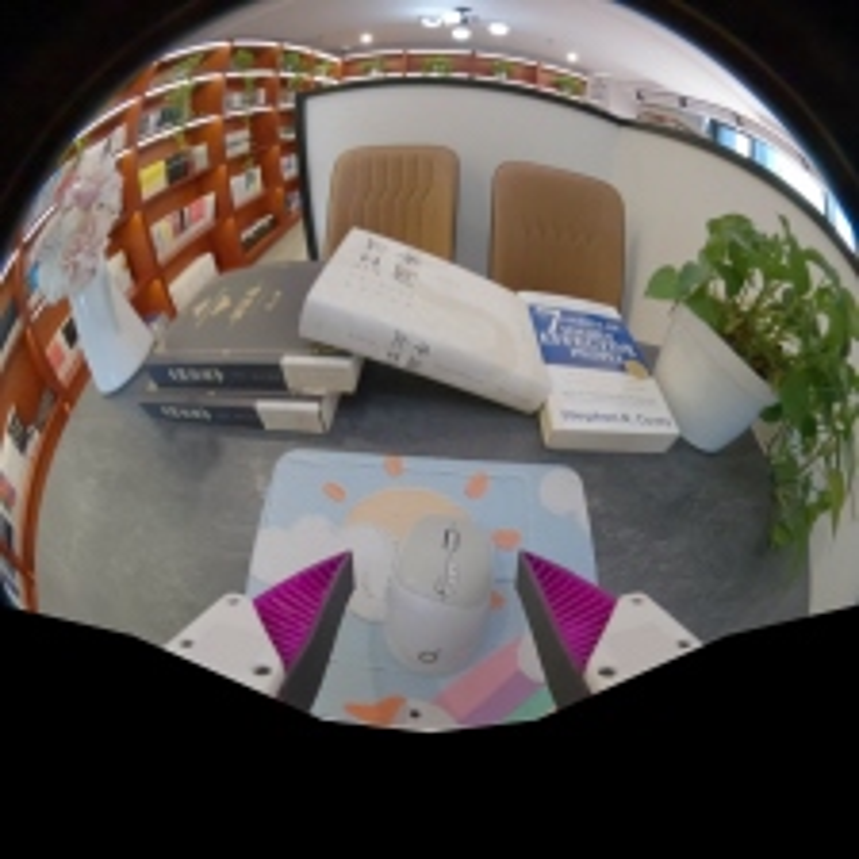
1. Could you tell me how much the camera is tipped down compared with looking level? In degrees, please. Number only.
54
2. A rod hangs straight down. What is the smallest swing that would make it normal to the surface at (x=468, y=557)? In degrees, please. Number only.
21
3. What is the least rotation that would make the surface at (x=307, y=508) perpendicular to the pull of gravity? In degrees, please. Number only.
0
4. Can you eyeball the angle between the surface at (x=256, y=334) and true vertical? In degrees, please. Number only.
87
